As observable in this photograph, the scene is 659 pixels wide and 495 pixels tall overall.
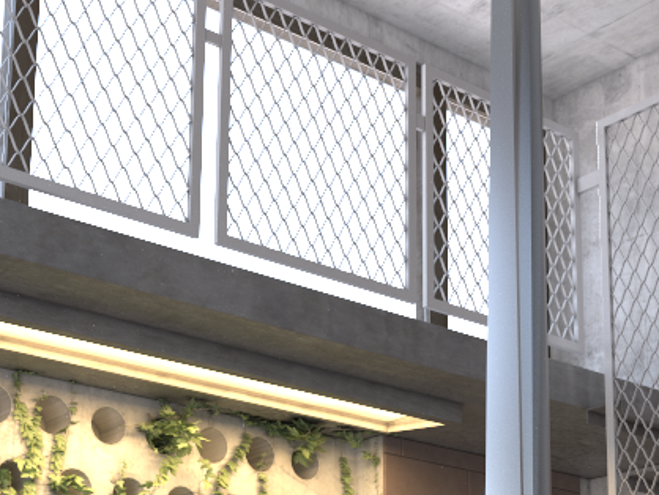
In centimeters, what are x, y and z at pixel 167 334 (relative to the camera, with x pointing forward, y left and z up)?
(453, 52, -29)

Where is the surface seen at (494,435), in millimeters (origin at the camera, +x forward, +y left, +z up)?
(1598, -192, -217)

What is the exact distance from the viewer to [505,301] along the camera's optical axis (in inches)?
64.8

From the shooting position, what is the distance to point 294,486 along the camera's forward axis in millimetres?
5583

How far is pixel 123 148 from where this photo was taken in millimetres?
5591

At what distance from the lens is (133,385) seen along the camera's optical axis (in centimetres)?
512

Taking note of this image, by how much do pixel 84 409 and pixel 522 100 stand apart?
3.59 meters

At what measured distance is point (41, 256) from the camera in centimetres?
402

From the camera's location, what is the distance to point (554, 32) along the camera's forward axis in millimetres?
6772

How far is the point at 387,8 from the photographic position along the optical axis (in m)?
6.62

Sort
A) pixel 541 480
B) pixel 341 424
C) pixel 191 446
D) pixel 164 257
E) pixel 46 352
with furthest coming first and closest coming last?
pixel 341 424, pixel 191 446, pixel 46 352, pixel 164 257, pixel 541 480

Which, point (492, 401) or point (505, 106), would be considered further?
point (505, 106)

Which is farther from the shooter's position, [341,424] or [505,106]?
[341,424]

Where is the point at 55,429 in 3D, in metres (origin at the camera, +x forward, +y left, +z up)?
(5.11, 1.01, -0.67)

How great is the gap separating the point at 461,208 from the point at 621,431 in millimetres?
1679

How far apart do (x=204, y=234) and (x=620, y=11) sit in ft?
7.48

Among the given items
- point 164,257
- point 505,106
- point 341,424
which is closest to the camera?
point 505,106

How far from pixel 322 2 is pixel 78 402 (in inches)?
91.9

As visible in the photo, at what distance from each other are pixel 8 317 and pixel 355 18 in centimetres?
290

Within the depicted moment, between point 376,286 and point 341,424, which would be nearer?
point 376,286

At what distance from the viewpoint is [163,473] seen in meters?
5.09

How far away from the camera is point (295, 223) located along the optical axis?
6.04 m

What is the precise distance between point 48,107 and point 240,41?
1.04 m
